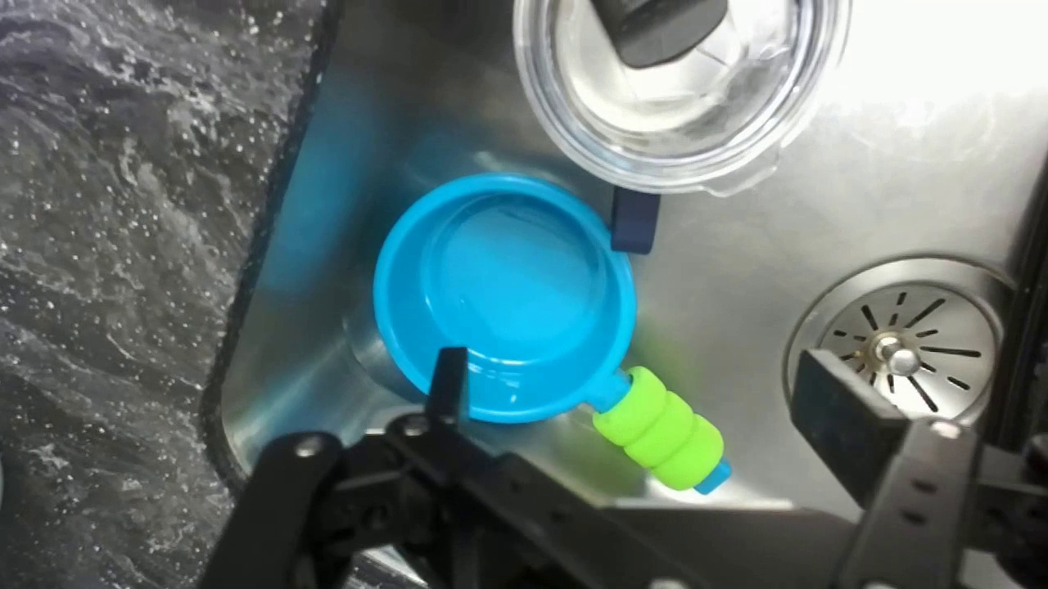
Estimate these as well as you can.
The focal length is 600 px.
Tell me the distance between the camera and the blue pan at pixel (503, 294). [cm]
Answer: 31.3
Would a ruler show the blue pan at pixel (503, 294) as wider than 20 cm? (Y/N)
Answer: N
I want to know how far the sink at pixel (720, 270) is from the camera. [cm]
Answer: 29.9
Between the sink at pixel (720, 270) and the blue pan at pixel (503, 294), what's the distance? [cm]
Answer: 11.0
